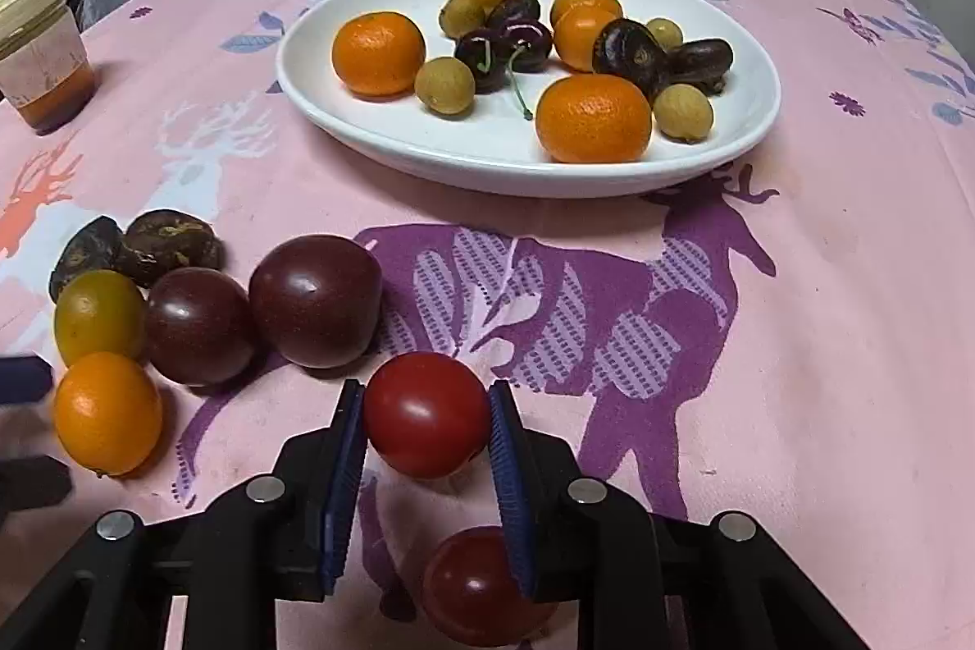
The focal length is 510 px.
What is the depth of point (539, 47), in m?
0.233
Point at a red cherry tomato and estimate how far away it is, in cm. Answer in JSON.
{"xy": [426, 406], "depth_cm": 10.7}
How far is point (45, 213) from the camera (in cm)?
22.8
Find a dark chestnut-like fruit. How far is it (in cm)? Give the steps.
Pixel: (317, 288)
Endpoints: (315, 235), (315, 368)
Span in the image = 368 - 235 = 133 px
Physical span: about 3.9 cm
Depth = focal length * physical span / span in the image = 510 * 3.9 / 133 = 15.0 cm
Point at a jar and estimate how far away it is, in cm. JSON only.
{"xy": [25, 32], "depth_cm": 23.7}
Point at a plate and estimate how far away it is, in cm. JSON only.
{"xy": [472, 139], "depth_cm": 20.9}
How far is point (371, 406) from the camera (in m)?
0.112
